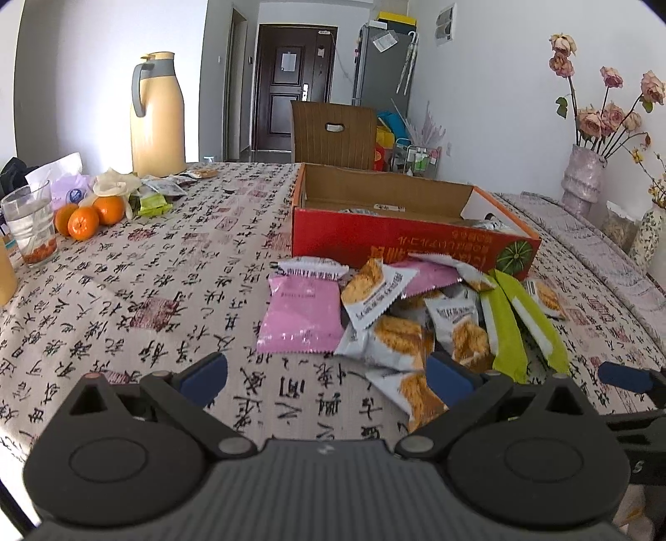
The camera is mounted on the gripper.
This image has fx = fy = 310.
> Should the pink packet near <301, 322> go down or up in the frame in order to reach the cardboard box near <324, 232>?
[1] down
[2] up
[2] up
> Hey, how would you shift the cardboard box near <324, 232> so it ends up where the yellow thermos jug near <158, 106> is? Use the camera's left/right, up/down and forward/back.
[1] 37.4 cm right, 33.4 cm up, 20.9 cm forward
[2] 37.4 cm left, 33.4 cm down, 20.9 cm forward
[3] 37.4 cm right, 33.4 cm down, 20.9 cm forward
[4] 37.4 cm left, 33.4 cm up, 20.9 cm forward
[4] 37.4 cm left, 33.4 cm up, 20.9 cm forward
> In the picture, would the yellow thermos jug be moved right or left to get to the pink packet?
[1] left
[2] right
[2] right
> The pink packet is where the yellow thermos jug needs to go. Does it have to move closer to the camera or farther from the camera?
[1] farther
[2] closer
[2] closer
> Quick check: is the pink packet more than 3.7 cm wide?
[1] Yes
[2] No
[1] Yes
